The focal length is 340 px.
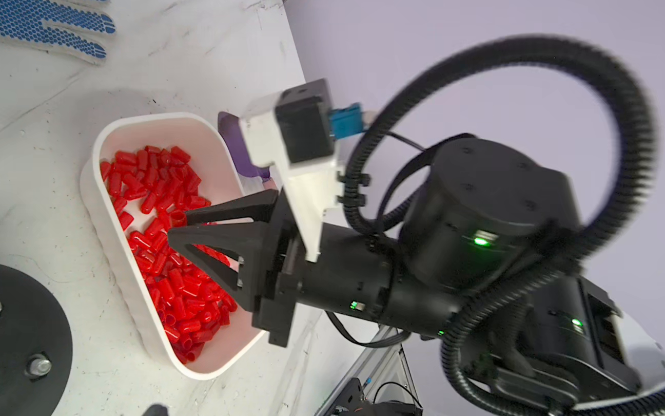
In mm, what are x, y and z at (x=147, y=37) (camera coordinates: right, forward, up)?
(-235, 414, 201)

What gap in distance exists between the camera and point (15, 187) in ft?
0.840

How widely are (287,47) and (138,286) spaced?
0.563 m

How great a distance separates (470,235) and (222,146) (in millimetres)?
298

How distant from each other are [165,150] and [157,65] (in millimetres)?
113

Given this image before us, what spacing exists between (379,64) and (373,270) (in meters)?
0.585

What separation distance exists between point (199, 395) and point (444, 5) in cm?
68.7

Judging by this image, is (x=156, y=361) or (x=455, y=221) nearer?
(x=455, y=221)

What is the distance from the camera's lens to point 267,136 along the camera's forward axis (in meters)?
0.179

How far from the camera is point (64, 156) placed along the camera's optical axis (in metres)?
0.297

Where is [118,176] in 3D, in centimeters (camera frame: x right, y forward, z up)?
(-22.1, 32.6, 3.0)

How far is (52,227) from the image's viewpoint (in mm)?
273

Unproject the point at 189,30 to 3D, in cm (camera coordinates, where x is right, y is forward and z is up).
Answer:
(-20.6, 48.0, 23.7)

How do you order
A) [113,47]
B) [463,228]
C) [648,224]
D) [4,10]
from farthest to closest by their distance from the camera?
[648,224] > [113,47] > [4,10] > [463,228]

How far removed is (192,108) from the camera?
0.450 meters

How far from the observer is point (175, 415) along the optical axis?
12.99 inches

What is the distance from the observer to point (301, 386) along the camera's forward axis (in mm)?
508

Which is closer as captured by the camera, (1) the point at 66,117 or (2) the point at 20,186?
(2) the point at 20,186

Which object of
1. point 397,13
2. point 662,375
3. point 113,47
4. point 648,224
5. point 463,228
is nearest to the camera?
point 463,228

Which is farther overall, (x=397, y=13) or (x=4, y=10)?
(x=397, y=13)

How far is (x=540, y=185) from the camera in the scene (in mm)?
194

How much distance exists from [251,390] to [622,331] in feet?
1.195

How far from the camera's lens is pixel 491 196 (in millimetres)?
182
